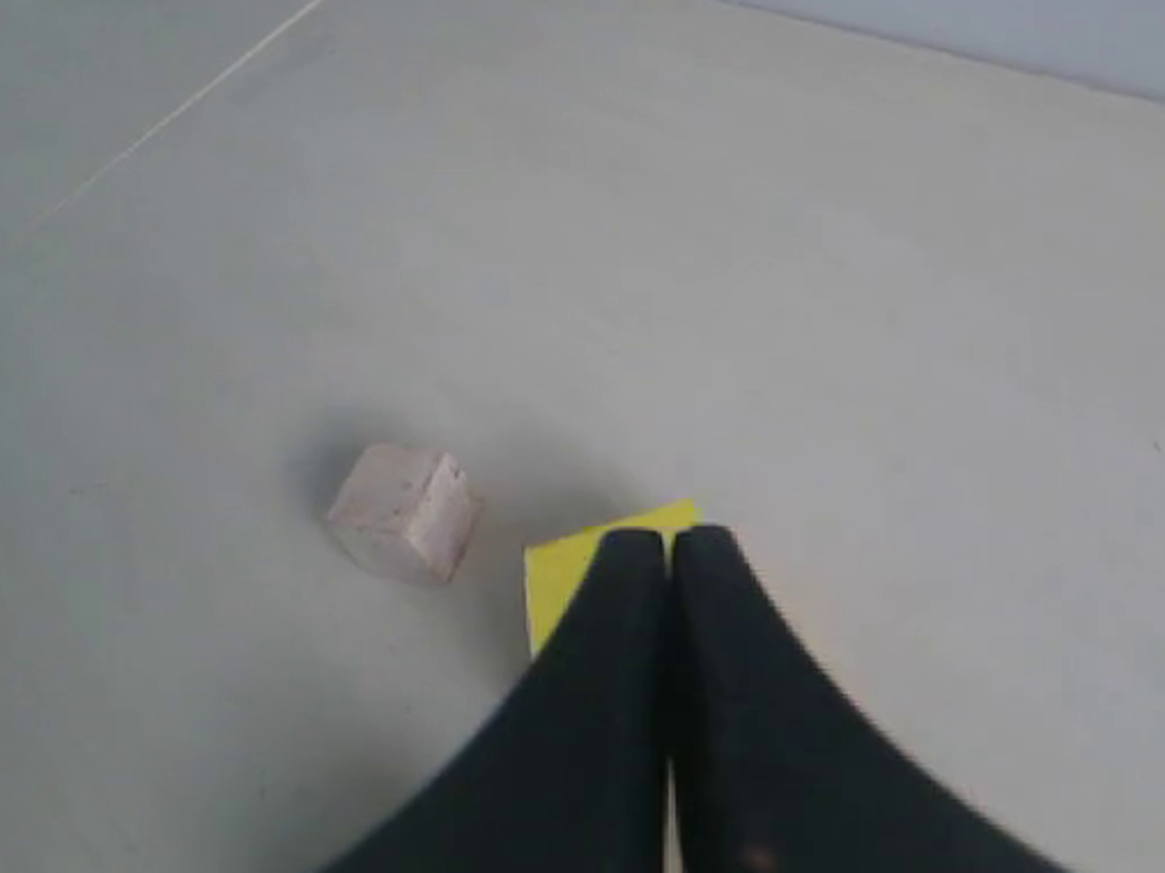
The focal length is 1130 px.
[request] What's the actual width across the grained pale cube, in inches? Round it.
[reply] 2 inches
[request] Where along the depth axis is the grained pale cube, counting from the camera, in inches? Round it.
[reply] 17 inches
